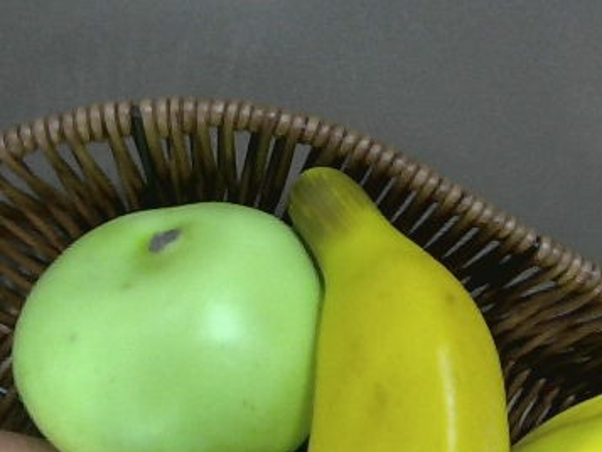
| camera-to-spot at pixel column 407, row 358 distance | 0.144 m |
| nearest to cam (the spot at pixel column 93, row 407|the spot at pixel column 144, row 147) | the spot at pixel column 93, row 407 |
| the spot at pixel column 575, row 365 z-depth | 0.227 m |
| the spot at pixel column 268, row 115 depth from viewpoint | 0.183 m |
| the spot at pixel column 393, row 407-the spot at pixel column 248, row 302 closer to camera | the spot at pixel column 393, row 407 |
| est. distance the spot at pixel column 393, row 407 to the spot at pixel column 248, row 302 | 0.041 m |
